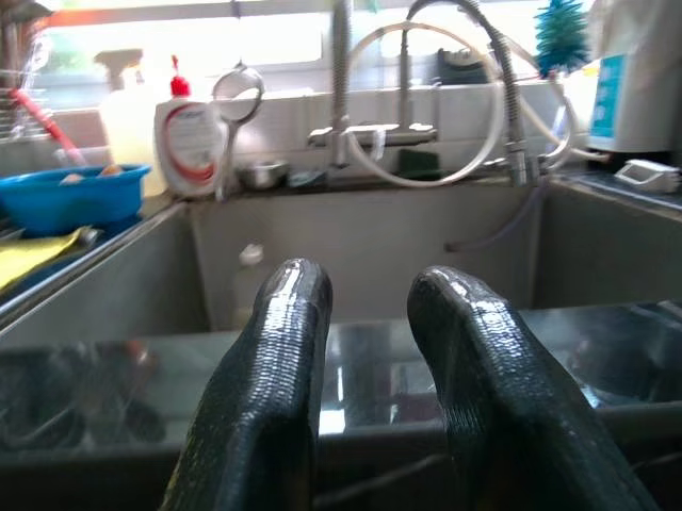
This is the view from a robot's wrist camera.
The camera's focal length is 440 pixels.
(1) Determine the additional camera distance of the spot at pixel (297, 47) over the spot at pixel (510, 339). In cm, please.
Solution: 61.4
(2) How far apart, point to point, are the spot at pixel (510, 339) and the spot at pixel (395, 20) in cm?
Solution: 60.4
(3) farther from camera: the spot at pixel (48, 135) or the spot at pixel (27, 315)?
Solution: spot at pixel (48, 135)
(4) Are the camera and the spot at pixel (214, 268) less than 40 centimetres apart? Answer yes or no.
Solution: No.
(5) From the camera, how far is the spot at pixel (395, 20) in cm?
Solution: 57.3
(6) Estimate the distance between the camera and the spot at pixel (658, 70). In cm, please.
Solution: 49.9
(7) Any idea how far the spot at pixel (48, 135) is from the spot at pixel (297, 47) in cm?
Solution: 38.2
